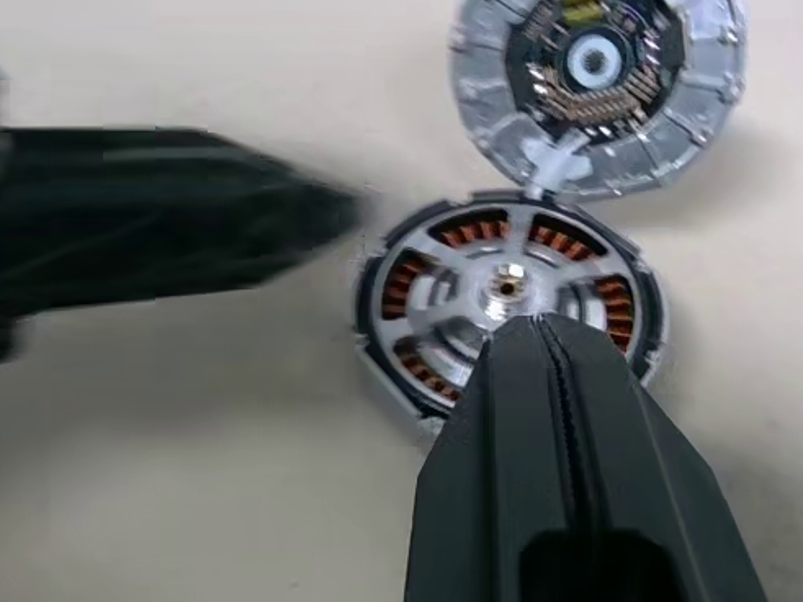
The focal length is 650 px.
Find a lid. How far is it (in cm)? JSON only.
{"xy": [597, 35], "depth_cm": 19.6}
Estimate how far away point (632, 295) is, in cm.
18.0
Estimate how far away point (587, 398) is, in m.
0.070
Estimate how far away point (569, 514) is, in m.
0.060
